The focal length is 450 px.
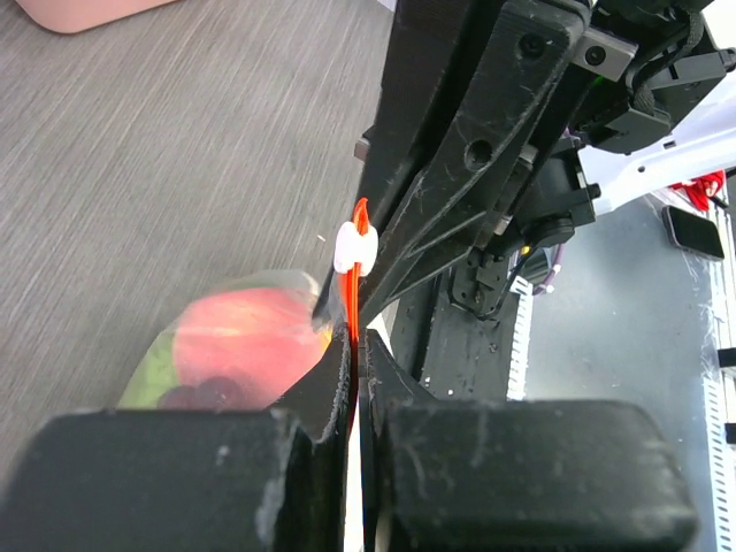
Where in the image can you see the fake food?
(237, 334)

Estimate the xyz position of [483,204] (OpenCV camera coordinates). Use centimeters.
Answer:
(4.3, -2.8, 16.9)

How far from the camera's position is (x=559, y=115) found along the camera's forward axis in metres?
0.161

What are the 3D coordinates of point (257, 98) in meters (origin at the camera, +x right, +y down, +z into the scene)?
(-0.112, -0.179, 0.447)

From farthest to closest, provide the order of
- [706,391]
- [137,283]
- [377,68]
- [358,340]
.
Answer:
1. [706,391]
2. [377,68]
3. [137,283]
4. [358,340]

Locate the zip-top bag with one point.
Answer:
[284, 288]

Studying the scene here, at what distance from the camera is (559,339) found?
54.1 centimetres

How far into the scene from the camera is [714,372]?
2.204ft

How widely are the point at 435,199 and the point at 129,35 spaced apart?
15.76 inches

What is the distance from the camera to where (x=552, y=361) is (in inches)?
20.68

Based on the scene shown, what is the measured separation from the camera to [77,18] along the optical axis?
0.367 m

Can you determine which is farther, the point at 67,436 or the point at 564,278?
the point at 564,278

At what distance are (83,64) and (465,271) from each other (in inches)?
15.83

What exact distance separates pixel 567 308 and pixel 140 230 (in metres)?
0.484

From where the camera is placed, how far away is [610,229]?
0.658 metres

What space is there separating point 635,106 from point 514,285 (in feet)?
1.061

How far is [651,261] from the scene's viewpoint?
682 millimetres

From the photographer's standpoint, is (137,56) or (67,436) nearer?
(67,436)

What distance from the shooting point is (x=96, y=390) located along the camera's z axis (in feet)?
1.028
